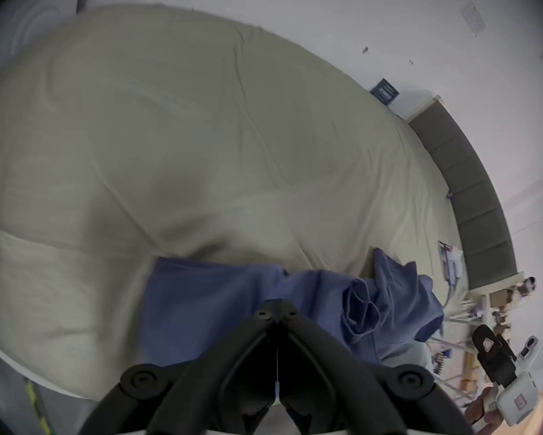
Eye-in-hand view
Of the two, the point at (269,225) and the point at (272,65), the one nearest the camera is the point at (269,225).
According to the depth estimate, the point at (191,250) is 149 mm from the camera.
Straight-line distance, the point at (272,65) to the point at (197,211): 403 mm.
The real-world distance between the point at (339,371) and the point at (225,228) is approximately 144 mm.
